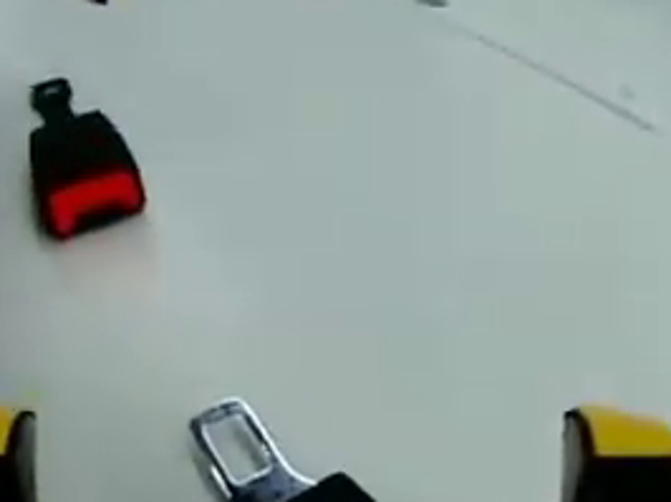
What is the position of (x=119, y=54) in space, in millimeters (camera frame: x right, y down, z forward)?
(-162, -146, 357)

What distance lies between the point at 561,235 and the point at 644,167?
0.119 metres

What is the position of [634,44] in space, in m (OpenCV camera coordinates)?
(0.338, -0.213, 0.490)

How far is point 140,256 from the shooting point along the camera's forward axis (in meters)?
0.228

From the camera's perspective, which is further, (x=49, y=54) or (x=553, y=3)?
(x=553, y=3)

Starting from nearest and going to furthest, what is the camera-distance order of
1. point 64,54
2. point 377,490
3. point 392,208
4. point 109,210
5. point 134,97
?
point 377,490 < point 109,210 < point 392,208 < point 134,97 < point 64,54

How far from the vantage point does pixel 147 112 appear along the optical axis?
30.5cm

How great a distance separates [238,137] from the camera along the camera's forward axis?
0.968 feet

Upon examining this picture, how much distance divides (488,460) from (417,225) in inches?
4.79

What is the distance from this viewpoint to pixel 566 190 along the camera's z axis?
293mm

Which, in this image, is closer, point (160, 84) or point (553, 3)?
point (160, 84)

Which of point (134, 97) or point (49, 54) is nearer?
point (134, 97)

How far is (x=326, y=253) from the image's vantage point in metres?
0.242

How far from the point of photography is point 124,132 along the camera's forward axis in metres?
0.289

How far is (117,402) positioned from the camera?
17.9cm

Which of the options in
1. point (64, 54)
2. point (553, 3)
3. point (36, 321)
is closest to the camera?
point (36, 321)

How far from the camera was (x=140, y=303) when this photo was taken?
210 millimetres

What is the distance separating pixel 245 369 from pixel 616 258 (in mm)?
198

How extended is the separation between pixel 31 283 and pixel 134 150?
0.341ft

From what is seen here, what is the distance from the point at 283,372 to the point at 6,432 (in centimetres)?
12.0

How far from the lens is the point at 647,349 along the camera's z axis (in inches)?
8.64

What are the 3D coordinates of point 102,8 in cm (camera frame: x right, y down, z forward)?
(-21.3, -22.1, 41.9)

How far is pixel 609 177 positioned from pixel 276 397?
0.248 m
